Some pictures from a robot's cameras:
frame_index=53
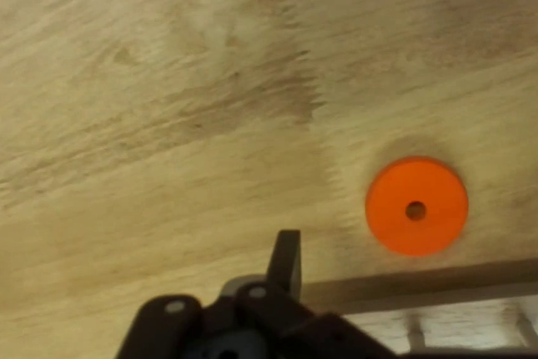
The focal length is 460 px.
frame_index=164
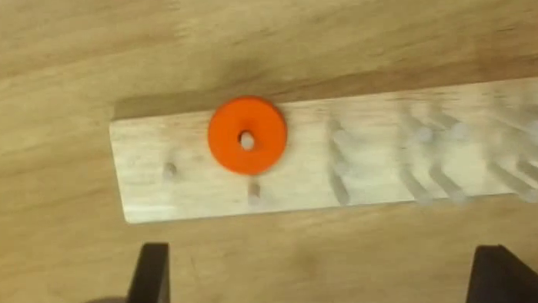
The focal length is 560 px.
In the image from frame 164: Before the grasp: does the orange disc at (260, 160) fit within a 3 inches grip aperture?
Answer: Yes
